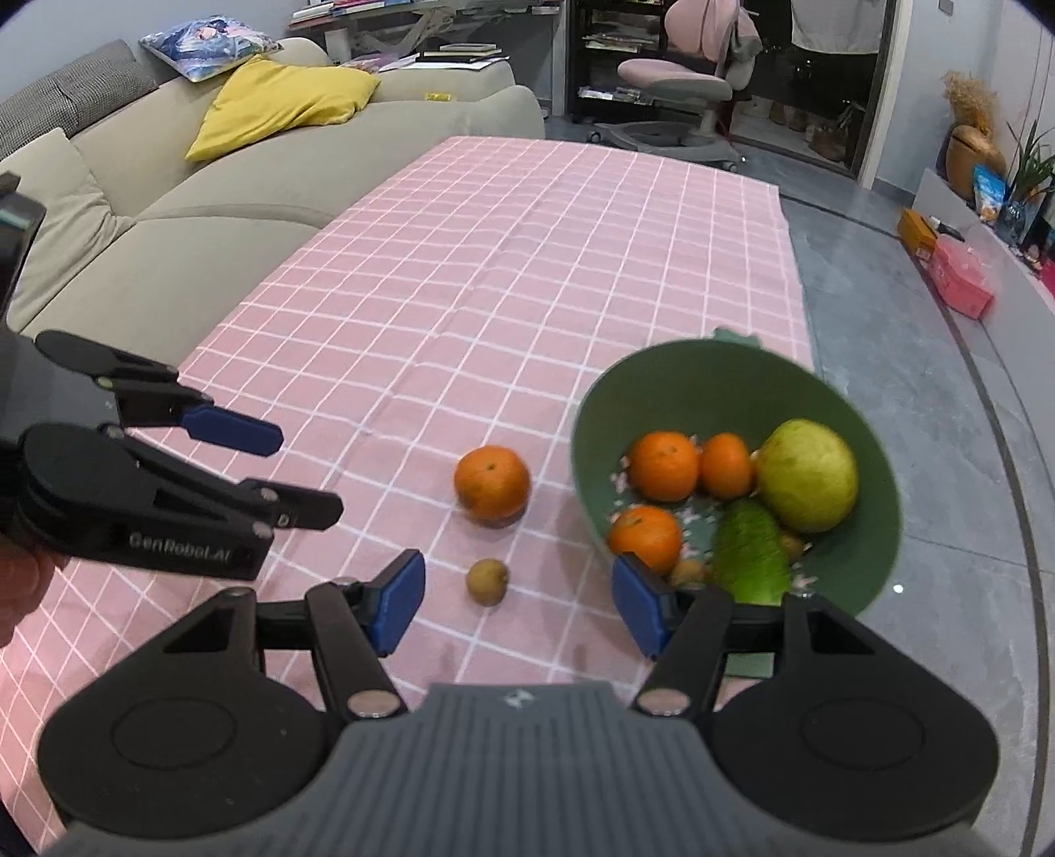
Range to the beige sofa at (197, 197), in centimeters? The beige sofa sits about 71.8 centimeters away.
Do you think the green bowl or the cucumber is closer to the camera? I'd say the cucumber.
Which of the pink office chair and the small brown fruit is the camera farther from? The pink office chair is further.
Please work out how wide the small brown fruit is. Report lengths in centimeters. Just about 2.4 centimeters.
